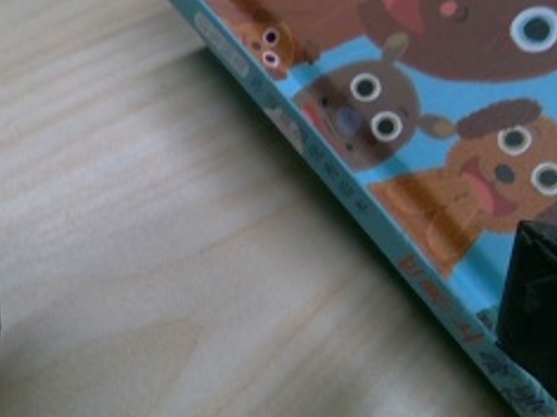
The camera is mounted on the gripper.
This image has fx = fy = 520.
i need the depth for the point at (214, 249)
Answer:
roughly 12.4 cm
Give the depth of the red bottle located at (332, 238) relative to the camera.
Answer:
I'd need a view that shows the red bottle, and this one doesn't.
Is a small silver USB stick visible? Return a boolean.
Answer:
false
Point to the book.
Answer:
(461, 103)
